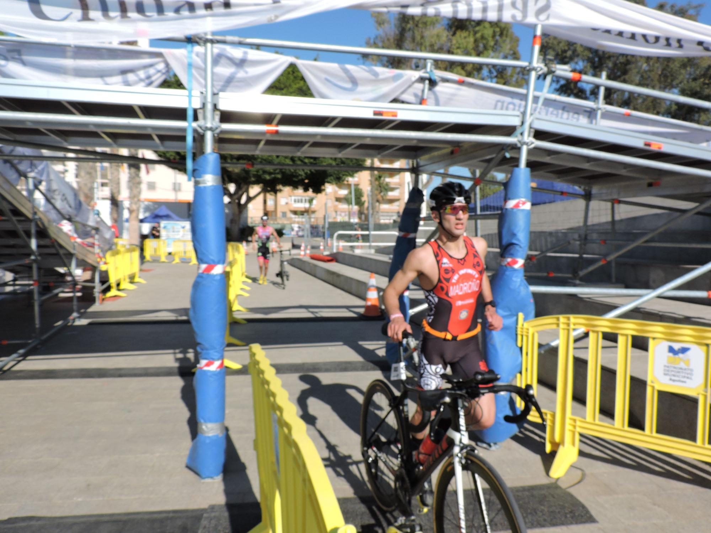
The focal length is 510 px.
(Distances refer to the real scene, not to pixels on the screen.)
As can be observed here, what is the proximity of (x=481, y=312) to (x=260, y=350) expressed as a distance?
268 cm

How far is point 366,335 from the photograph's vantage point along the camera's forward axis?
30.2 ft

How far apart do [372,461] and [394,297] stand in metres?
1.21

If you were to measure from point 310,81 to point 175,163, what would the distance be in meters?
1.61

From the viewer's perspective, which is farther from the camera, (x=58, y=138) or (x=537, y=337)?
(x=58, y=138)

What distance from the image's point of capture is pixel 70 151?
558 cm

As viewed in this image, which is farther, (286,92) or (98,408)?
(286,92)

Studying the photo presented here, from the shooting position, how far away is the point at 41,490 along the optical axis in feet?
12.1

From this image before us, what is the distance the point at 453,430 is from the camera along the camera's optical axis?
259 cm

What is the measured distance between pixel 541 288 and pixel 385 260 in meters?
10.3

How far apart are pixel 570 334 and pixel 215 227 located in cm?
301

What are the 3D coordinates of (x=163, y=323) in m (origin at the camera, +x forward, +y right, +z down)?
(9.98, -3.75, 1.11)

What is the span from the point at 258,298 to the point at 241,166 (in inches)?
313

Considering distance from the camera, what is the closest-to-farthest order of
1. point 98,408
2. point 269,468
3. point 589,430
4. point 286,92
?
point 269,468 < point 589,430 < point 98,408 < point 286,92

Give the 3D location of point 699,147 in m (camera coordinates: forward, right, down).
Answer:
(5.40, 3.64, -1.26)

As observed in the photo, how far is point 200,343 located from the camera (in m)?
4.04

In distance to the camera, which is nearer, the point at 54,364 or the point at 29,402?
the point at 29,402

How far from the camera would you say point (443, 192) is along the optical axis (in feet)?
10.9

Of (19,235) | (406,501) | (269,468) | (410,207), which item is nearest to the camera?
(269,468)

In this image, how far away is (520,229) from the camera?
4.61 metres

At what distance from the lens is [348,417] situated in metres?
5.18

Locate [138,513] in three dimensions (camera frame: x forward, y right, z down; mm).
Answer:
(3391, -1437, 1640)

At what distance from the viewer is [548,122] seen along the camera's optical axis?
190 inches
